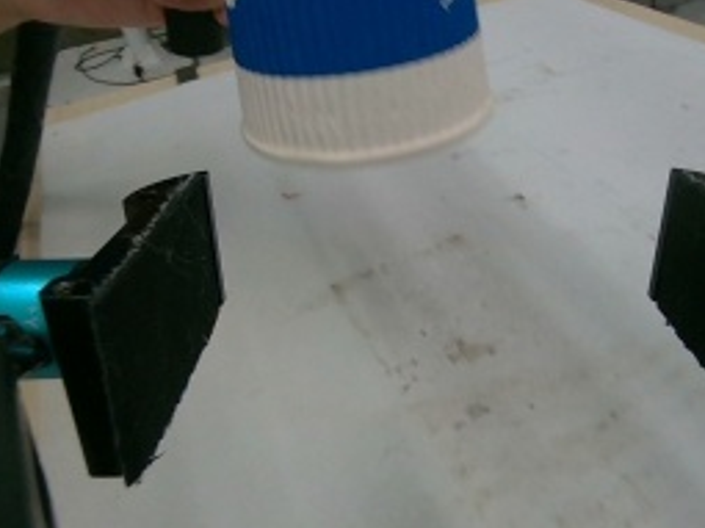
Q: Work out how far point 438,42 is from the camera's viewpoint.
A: 140 mm
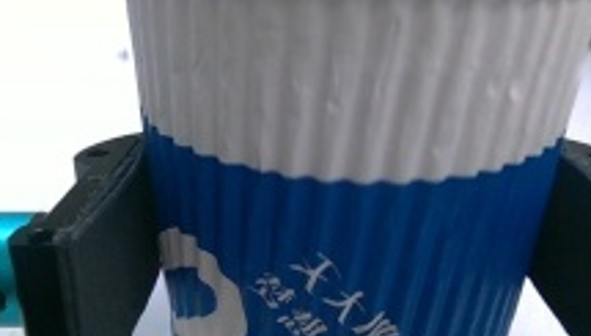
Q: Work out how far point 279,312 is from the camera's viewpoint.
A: 75 mm
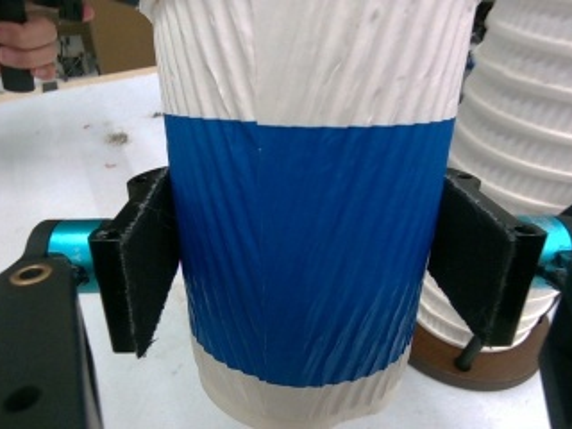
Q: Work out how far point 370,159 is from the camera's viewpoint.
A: 69 mm
